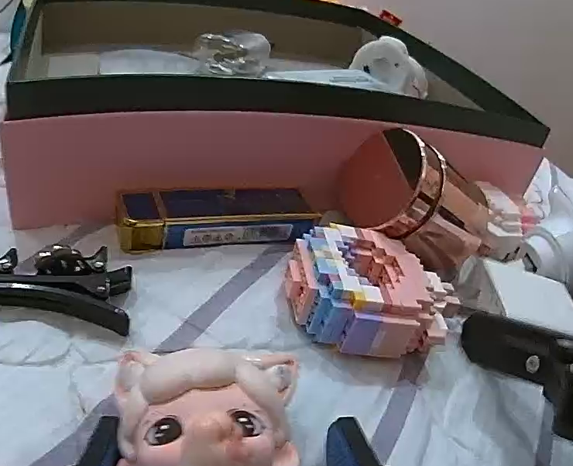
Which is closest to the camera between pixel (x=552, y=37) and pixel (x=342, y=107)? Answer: Pixel (x=342, y=107) is nearer.
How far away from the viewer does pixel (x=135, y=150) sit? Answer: 16.5 cm, roughly.
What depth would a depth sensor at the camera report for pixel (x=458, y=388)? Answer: Maybe 15.3 cm.
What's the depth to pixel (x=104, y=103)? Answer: It's roughly 15.1 cm from the lens.
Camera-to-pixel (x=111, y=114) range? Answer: Somewhere near 15.3 cm.
